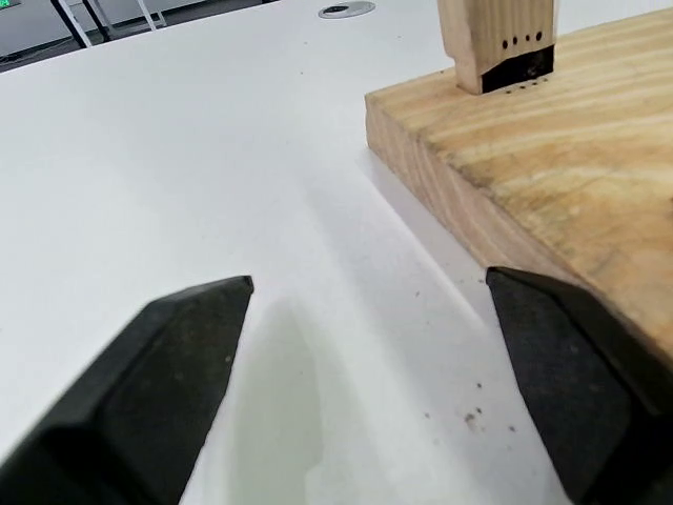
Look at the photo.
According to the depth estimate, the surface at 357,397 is 0.094 metres from the camera.
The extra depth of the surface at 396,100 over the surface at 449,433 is 0.070 metres.
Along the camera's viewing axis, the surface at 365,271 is 0.124 metres out.
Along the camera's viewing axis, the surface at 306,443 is 0.088 metres out.
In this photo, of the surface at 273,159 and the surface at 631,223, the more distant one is the surface at 273,159.
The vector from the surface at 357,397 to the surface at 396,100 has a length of 0.136 metres.
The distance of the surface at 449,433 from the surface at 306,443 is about 0.039 metres.
